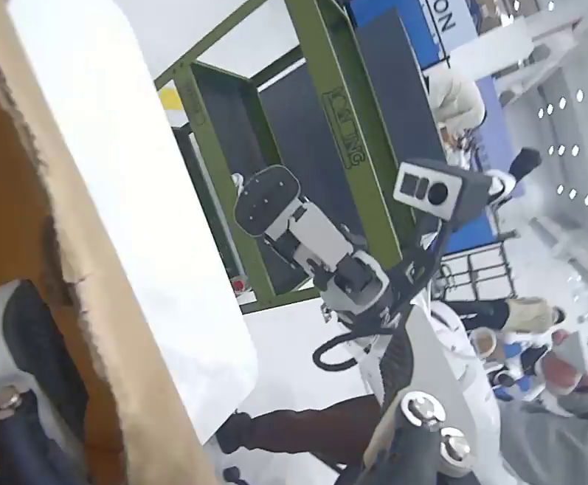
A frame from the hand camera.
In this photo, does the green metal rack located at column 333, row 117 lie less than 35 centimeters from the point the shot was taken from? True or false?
False
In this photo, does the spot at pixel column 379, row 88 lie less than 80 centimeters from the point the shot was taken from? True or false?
False
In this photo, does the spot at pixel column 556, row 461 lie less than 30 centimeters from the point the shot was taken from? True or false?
False
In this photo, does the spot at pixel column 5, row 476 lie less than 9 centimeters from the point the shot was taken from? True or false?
True
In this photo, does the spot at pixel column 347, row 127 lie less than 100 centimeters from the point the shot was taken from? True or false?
True
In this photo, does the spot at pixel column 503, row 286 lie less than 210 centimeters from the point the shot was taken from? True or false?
False
